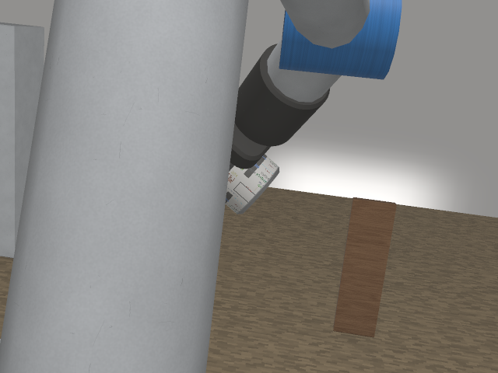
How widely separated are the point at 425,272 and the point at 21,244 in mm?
3288

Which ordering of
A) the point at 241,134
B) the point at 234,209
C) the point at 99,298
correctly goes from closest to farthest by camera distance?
the point at 99,298 → the point at 241,134 → the point at 234,209

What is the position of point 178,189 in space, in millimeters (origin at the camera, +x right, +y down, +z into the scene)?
(-19, 1, 163)

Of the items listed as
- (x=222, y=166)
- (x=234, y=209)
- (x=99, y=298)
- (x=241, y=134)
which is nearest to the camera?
(x=99, y=298)

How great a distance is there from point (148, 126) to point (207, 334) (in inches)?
2.55

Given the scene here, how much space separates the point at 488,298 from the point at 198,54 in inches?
123.43

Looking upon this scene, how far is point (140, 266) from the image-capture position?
0.516 ft

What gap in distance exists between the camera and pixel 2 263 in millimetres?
2821

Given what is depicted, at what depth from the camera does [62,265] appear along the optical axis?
15.5 cm

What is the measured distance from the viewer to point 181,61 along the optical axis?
166 millimetres

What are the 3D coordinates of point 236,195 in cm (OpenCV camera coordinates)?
(-1.4, 1.0, 66.2)

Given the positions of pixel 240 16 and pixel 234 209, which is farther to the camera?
pixel 234 209

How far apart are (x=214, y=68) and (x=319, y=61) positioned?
12.07 inches

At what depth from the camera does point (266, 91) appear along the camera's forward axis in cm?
52.8

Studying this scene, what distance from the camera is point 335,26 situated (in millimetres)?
422

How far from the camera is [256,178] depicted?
65.7 cm

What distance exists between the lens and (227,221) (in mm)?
3760

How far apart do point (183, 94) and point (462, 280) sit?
3.30 m

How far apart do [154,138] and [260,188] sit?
19.55 inches

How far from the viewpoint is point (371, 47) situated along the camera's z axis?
17.81 inches

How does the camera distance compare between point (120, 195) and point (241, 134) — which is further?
point (241, 134)

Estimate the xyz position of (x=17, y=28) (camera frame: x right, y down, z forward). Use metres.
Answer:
(-1.027, -0.703, 2.634)

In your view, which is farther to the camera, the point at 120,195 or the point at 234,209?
the point at 234,209
